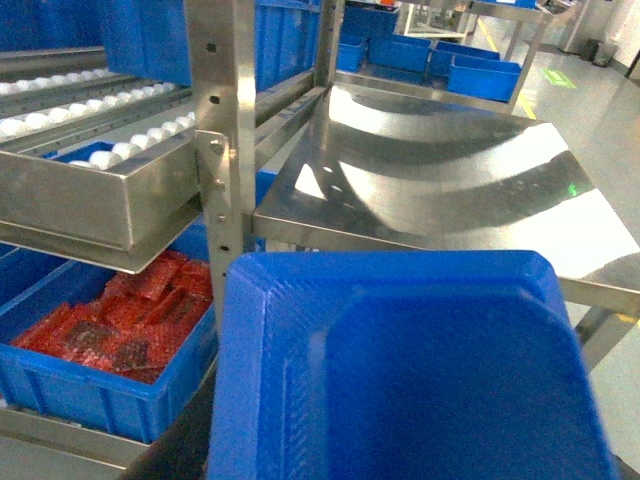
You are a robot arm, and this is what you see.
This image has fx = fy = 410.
Is it the spot at pixel (232,70) or the spot at pixel (21,377) that's closer to the camera?
the spot at pixel (232,70)

If you stretched a string from the spot at pixel (406,151) straight to the spot at pixel (232,70), how long would it be?
approx. 43.6 centimeters

In this picture, how far from the camera is the spot at pixel (406,151)?
approx. 75.1 centimeters

The spot at pixel (278,82) vs the spot at pixel (459,290): is the first one farther from the camera? Reply YES or NO.
YES

How far from the camera would you say the spot at pixel (104,321) is?
approx. 81.4 centimeters

What distance is the spot at pixel (62,184) from the camera at?
approx. 33.8 centimeters

How far is the spot at pixel (104,321) to the spot at pixel (21,377)?
approx. 17.5 centimeters

